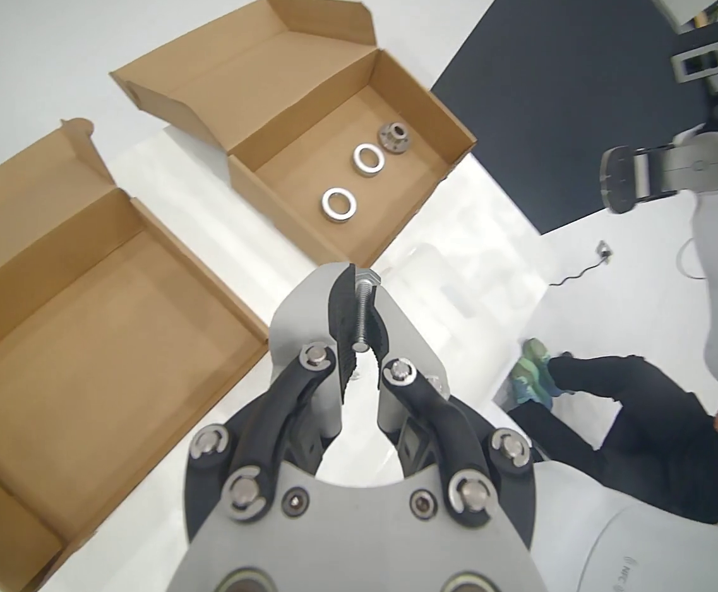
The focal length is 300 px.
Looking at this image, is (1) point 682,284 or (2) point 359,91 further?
(1) point 682,284

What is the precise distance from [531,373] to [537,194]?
28.21 inches

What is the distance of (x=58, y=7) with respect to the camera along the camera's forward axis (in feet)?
3.21

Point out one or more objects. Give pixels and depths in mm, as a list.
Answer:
- bolt (360,316): 125 mm

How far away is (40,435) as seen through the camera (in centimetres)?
28.7

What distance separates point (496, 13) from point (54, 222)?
1183mm

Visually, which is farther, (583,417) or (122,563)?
(583,417)

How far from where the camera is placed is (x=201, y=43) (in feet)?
1.48

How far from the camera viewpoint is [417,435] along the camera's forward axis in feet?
0.27

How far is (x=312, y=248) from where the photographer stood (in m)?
0.39

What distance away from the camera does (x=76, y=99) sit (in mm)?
969

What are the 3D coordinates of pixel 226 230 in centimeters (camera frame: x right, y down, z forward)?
(-17.4, -8.7, 39.3)

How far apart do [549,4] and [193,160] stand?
100.7 cm

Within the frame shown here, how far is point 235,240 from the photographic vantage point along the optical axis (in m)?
0.39

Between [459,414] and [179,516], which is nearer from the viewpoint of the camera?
[459,414]

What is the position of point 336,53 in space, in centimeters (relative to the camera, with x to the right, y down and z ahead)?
(-3.4, -37.4, 44.8)

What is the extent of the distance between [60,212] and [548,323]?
176.0 centimetres

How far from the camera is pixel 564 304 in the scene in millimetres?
1568
